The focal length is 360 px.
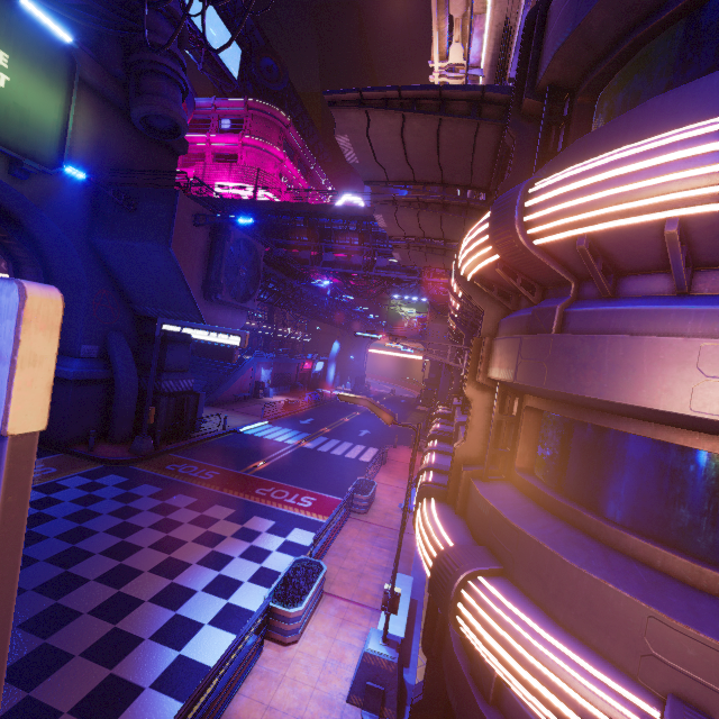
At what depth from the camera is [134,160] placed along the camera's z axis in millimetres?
20016

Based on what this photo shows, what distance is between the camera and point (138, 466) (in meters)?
17.8

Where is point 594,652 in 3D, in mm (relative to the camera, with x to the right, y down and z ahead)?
(2212, 2751, 3379)

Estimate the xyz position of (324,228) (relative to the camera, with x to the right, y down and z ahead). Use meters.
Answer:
(-3.19, -11.81, 32.44)

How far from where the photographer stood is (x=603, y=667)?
10.5ft

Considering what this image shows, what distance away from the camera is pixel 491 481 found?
5.70m

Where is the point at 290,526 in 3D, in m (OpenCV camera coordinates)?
(-2.76, 6.67, 14.38)

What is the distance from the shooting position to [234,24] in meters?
45.2

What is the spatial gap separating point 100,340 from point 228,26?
4828cm

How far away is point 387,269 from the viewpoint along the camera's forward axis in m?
31.9

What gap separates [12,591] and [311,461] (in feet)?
68.3

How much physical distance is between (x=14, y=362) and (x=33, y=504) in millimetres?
15288

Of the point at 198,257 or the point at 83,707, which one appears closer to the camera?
the point at 83,707

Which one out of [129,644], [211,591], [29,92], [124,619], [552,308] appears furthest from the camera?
[29,92]

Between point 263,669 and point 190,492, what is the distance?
975cm

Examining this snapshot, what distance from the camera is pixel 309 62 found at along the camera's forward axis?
258ft

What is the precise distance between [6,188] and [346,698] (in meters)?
21.7

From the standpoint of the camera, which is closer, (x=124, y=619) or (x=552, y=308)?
(x=552, y=308)

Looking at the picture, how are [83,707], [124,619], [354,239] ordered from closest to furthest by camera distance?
[83,707], [124,619], [354,239]

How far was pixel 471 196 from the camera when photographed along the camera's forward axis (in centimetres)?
1997

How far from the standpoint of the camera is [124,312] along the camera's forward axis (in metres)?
20.9

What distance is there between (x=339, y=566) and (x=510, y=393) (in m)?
9.27
